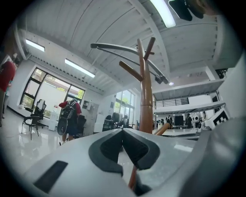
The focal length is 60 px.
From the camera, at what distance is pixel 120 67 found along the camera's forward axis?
199.7cm

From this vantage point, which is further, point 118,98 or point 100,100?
point 118,98

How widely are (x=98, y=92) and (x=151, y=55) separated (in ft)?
11.782

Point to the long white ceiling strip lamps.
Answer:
[164, 11]

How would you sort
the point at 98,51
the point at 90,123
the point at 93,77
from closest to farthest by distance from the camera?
the point at 98,51
the point at 93,77
the point at 90,123

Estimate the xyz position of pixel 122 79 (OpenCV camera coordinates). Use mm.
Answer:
(-43, -903, 2680)

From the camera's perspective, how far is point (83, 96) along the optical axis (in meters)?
3.099

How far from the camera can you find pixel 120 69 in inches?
82.01

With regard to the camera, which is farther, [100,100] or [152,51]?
[100,100]

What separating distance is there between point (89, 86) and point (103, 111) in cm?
192.4

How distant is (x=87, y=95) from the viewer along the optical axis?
323.2 cm

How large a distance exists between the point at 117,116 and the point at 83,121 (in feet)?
8.452

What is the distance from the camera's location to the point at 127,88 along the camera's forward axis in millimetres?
2792

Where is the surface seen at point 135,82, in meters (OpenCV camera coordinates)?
(0.537, -0.699, 2.406)

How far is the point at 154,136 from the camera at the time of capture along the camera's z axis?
6.5 centimetres

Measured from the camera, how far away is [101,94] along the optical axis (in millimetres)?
3944

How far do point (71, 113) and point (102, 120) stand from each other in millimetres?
2394

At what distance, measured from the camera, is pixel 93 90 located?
139.86 inches
